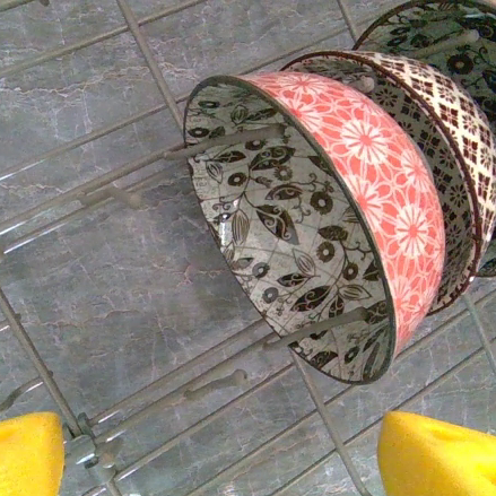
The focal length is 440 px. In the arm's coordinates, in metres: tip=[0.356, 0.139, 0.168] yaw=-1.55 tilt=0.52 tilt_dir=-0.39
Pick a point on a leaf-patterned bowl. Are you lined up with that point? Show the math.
Leaf-patterned bowl: at (322, 211)
Spot straight below the gripper: (158, 336)
Gap right in the picture ~ 0.068 m
Gap up in the picture ~ 0.063 m
Picture right, in the arm's axes = (cos(yaw), sin(yaw)) = (cos(-1.55), sin(-1.55)) = (0.021, -1.000)
Picture up, in the arm's axes = (-sin(yaw), cos(yaw)) = (1.000, 0.021)
Move = gap right * picture right + gap up * picture up = 0.068 * (0.021, -1.000) + 0.063 * (1.000, 0.021) = (0.064, -0.067) m
New position = tip + move = (0.356, 0.139) + (0.064, -0.067) = (0.420, 0.072) m
Length of the move = sqrt(0.064**2 + (-0.067)**2) = 0.093 m
Lined up (within 0.02 m)? 0.093 >= 0.02, so no
